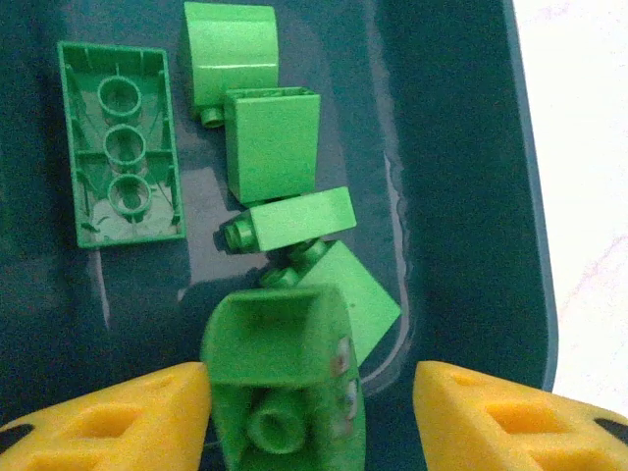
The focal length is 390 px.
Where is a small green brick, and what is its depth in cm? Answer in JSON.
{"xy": [271, 123], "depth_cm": 13.4}
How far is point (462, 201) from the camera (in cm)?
16.3
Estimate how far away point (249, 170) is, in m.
0.139
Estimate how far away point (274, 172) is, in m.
0.143
